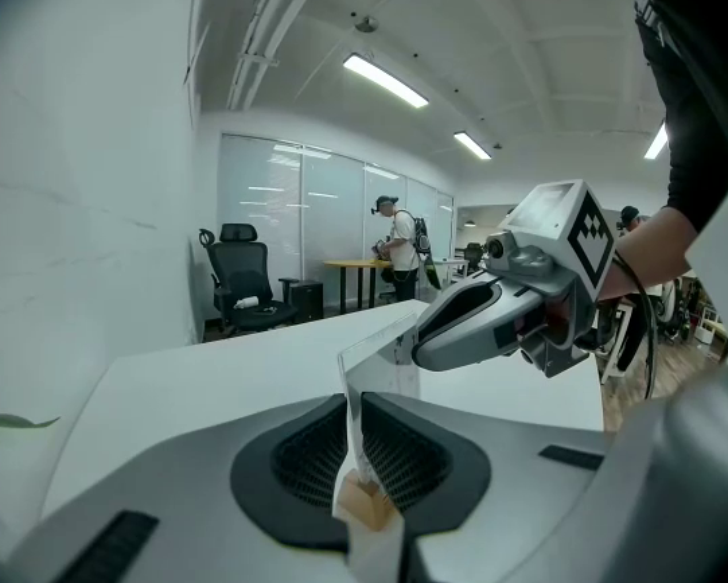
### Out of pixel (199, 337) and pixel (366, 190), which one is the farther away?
Pixel (366, 190)

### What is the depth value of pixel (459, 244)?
5.8 metres

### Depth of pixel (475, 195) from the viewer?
4.6 metres

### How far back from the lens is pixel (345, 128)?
2.6 metres

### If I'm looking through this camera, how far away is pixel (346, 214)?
3.0 metres

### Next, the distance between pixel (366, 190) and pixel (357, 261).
1.3 metres

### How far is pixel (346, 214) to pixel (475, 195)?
3.7 metres

